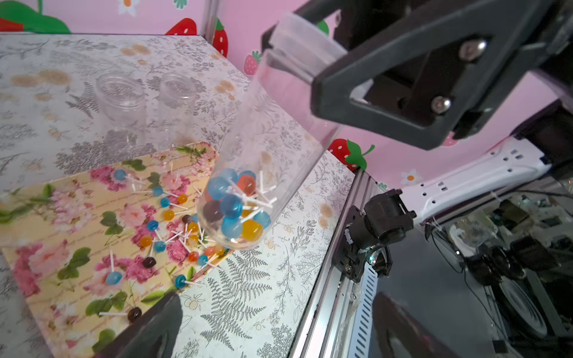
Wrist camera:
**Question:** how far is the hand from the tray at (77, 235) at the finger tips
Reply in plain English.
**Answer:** From the end effector fingertips to the tray at (77, 235) it is 299 millimetres.

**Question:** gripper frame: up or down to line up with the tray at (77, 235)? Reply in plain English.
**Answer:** In the tool frame, pointing straight at the tray at (77, 235) requires the gripper to move down.

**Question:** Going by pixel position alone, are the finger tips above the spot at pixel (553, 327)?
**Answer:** Yes.

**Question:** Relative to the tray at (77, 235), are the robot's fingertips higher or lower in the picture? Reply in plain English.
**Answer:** In the picture, the robot's fingertips appear lower than the tray at (77, 235).

